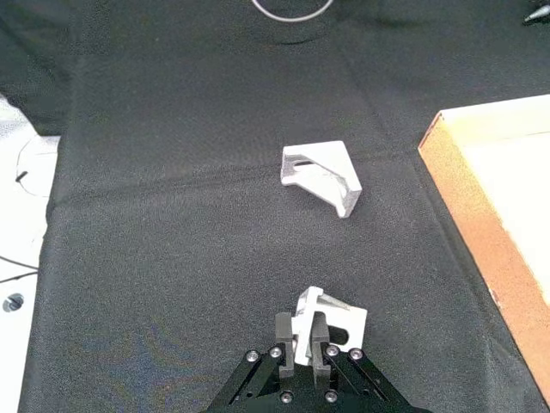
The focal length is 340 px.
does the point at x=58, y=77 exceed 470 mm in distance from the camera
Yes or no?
Yes
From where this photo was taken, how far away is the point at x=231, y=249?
Roughly 217 mm
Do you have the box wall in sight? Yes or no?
Yes
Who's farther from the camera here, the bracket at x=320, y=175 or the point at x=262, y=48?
The point at x=262, y=48
